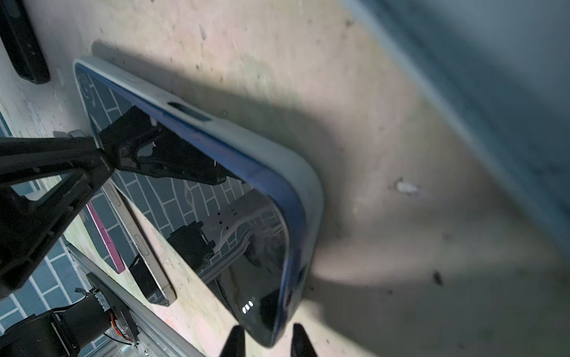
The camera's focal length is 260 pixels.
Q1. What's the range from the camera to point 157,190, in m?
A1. 0.126 m

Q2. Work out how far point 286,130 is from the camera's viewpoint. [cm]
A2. 7.7 cm

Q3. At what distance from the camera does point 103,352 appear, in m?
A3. 0.627 m

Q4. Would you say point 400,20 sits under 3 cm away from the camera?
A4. no

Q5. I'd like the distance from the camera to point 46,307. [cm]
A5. 56.9 cm

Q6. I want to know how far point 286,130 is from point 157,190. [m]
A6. 0.084 m

